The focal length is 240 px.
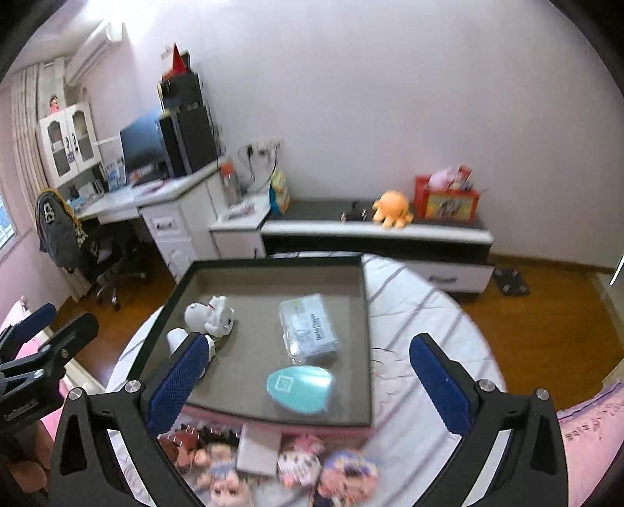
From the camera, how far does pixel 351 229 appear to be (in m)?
1.082

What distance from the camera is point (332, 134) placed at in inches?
45.11

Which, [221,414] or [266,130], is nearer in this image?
[221,414]

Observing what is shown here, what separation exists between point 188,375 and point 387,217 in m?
1.112

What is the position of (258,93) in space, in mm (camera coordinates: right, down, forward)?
(-272, -957, 1050)

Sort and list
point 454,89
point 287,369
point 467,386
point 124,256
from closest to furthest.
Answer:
1. point 467,386
2. point 287,369
3. point 454,89
4. point 124,256

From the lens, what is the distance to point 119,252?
1.378m

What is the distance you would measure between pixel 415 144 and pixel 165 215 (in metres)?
1.342

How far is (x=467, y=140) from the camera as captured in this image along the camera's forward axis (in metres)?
0.967

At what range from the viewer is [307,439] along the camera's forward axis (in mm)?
190

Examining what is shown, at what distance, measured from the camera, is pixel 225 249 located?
4.281ft

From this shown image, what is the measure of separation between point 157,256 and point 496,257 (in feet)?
9.113

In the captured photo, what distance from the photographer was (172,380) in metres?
0.071

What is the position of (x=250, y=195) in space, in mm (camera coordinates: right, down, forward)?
(-363, -458, 1450)

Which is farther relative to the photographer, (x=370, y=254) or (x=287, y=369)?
(x=370, y=254)

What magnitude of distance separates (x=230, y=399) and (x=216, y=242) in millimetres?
1160

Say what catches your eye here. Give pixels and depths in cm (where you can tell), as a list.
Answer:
- clear-wrapped packet (309,330)
- round striped-cloth table (426,315): 30.3 cm
- small card (257,448): 18.0 cm

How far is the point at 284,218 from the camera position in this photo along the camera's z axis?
1250mm
